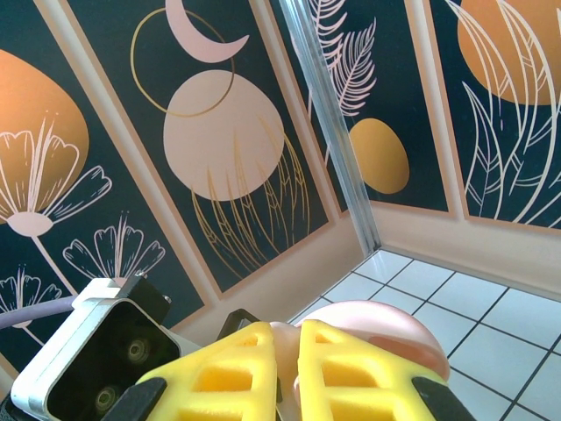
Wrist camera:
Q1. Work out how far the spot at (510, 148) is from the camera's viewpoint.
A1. 52.2 cm.

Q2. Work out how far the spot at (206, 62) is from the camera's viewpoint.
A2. 64.8 cm.

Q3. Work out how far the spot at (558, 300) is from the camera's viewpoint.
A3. 54.4 cm.

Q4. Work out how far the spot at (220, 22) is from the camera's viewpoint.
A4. 64.9 cm.

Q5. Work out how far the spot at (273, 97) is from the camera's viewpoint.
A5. 72.9 cm.

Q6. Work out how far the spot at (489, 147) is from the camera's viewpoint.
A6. 54.7 cm.

